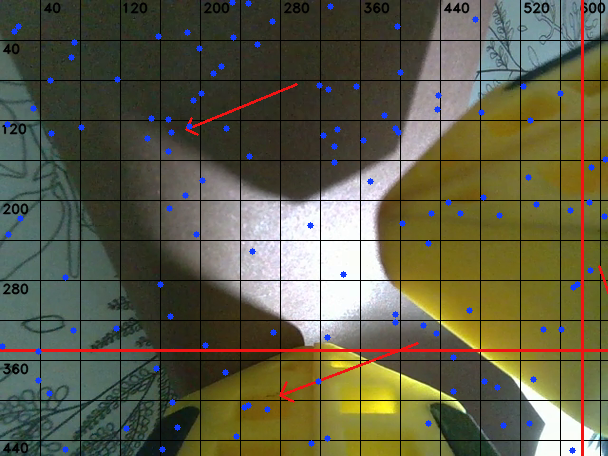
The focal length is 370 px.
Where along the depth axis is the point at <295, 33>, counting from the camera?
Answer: Approx. 0.078 m.
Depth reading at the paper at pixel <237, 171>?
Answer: Approx. 0.076 m.
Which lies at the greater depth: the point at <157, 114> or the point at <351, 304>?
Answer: The point at <351, 304>.
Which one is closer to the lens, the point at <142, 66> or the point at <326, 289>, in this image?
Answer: The point at <142, 66>.
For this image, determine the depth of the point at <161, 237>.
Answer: Approx. 0.069 m.
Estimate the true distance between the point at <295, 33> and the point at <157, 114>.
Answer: Approx. 0.035 m.
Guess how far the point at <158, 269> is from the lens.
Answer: Approx. 0.069 m.
